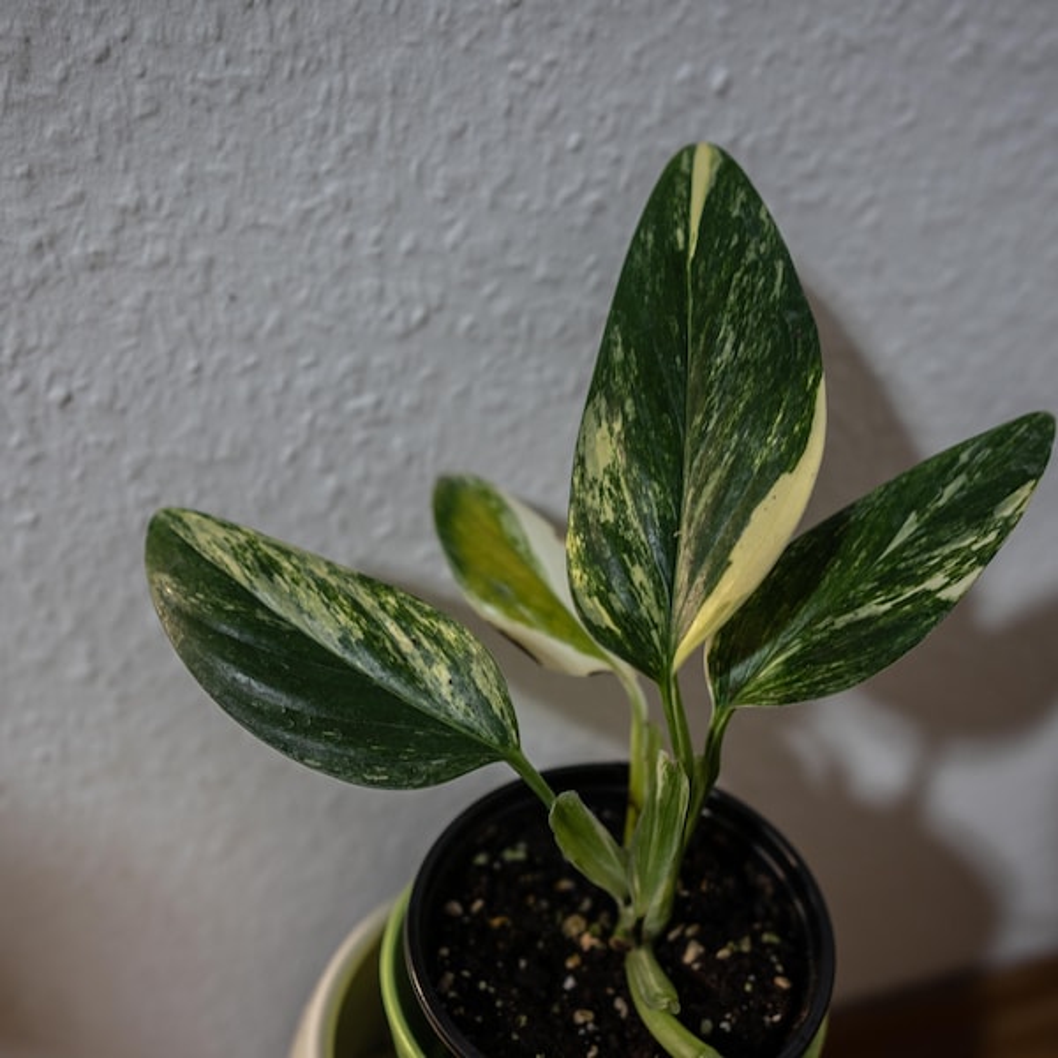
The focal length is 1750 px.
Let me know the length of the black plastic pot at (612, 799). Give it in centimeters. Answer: 12
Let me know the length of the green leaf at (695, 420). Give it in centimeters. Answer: 13
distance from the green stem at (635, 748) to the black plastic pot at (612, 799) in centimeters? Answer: 4
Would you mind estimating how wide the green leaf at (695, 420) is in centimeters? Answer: 6
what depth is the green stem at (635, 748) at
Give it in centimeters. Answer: 50
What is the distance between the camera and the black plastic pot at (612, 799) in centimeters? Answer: 53
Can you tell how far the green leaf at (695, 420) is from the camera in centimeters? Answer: 44
